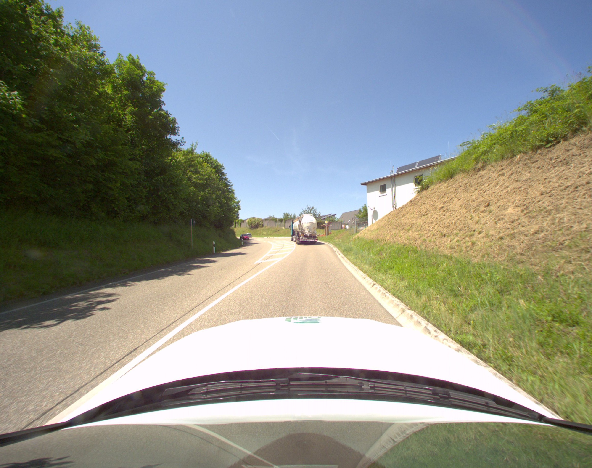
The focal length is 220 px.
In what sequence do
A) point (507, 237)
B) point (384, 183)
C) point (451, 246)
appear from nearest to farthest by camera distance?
point (507, 237) < point (451, 246) < point (384, 183)

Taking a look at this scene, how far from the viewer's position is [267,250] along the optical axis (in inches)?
840

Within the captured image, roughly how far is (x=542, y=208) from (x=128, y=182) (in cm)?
1629

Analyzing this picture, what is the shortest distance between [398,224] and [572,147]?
6.47 m

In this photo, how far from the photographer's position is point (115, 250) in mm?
10371

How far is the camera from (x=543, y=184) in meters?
5.43

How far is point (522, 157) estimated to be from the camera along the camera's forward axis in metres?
7.10

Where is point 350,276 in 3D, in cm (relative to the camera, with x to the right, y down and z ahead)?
(184, 158, 809)

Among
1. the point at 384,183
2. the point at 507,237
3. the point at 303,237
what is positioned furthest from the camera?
the point at 303,237

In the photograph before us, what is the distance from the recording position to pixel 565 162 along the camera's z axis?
17.8ft

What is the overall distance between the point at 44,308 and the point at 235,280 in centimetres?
431

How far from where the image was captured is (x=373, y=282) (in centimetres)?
630

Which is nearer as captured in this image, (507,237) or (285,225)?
(507,237)

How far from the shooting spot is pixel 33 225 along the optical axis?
7.87m

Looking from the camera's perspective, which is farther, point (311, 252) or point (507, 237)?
point (311, 252)

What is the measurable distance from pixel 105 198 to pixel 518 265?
16.6 metres

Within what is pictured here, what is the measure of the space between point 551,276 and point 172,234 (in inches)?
752

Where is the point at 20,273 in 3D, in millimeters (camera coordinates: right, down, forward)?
(-8015, 1159, 6356)

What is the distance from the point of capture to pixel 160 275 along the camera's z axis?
28.0 feet

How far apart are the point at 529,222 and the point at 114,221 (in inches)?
650

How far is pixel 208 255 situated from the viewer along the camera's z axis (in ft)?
58.2

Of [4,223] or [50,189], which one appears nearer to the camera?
[4,223]

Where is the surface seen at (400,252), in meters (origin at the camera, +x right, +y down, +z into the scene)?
(3.85, 0.75, 8.53)
